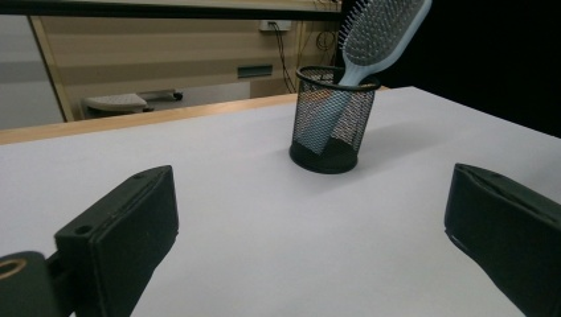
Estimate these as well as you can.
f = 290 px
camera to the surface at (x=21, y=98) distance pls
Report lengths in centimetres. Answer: ~108.5 centimetres.
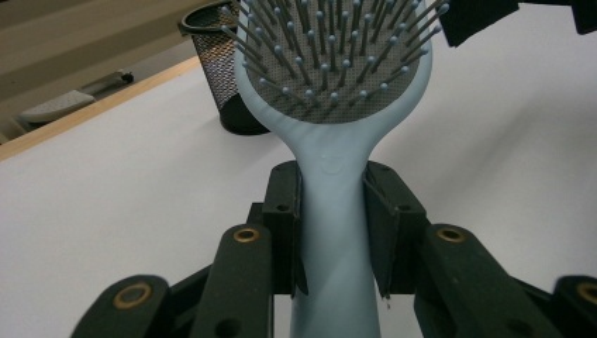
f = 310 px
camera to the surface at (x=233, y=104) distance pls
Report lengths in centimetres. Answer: ~27.8 centimetres.
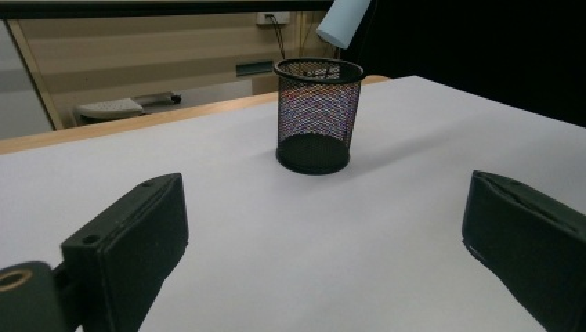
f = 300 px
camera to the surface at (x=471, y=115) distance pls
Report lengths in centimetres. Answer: ~46.0 centimetres.
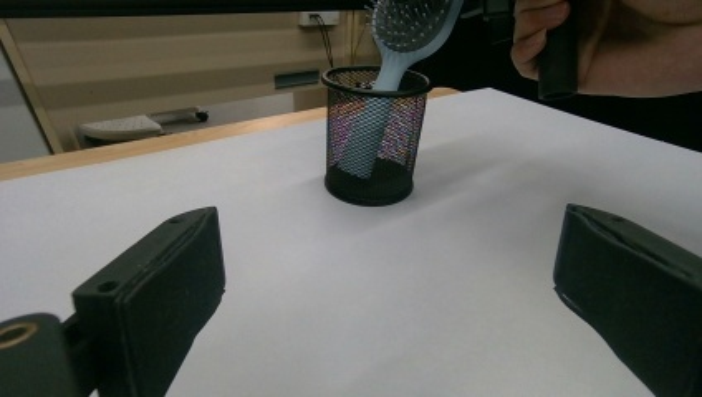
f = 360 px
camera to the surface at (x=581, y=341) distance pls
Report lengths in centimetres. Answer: ~20.0 centimetres.
